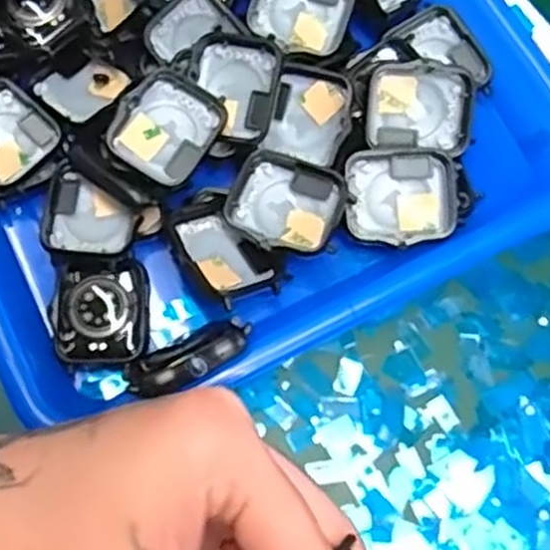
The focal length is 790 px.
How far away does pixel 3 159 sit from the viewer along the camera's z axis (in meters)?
0.321

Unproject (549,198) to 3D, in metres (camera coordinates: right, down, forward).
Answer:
(0.106, -0.030, 0.319)

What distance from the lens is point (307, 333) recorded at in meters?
0.299

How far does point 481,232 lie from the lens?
1.029ft

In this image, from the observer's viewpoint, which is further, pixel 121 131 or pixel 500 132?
pixel 500 132

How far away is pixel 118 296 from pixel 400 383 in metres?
0.116

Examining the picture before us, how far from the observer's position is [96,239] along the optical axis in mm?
313

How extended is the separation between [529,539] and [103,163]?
212 millimetres

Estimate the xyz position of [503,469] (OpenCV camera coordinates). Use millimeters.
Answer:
(85, 73, 315)

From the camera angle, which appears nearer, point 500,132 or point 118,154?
point 118,154

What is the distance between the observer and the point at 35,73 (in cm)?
32.8

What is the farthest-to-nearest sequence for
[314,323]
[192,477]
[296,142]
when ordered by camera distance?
[296,142] → [314,323] → [192,477]

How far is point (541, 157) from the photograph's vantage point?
33.5 cm

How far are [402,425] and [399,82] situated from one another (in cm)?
13.7

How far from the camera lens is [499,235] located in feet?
1.030

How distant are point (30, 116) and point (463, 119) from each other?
18.1cm

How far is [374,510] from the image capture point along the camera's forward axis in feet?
1.010

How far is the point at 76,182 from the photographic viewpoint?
31.9 cm

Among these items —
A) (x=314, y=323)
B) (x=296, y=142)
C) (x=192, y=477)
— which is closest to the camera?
(x=192, y=477)

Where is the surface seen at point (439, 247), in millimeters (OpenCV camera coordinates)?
(63, -11, 312)

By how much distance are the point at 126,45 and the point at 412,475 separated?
21.1cm

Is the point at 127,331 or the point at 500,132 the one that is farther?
the point at 500,132

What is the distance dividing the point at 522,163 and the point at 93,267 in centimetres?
18.2
